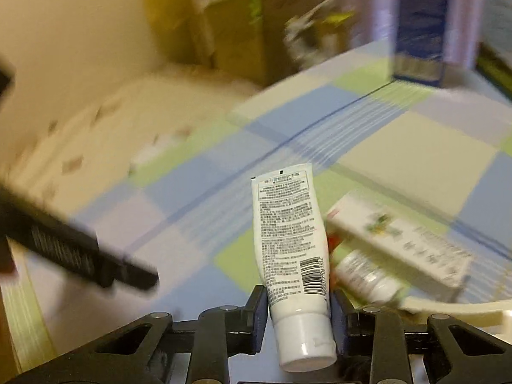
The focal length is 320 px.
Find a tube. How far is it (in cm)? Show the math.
Position in the image: (291, 240)
Endpoints: (259, 276), (329, 263)
Apparent size = √((329 - 259)² + (276 - 263)²) = 71 px
Physical size ≈ 3.4 cm
Distance from the camera = focal length · physical size / apparent size = 320 · 3.4 / 71 = 15.3 cm
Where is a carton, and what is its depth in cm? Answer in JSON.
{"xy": [402, 242], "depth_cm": 23.3}
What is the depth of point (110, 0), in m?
1.024
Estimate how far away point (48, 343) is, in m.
0.194
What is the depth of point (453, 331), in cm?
7.9
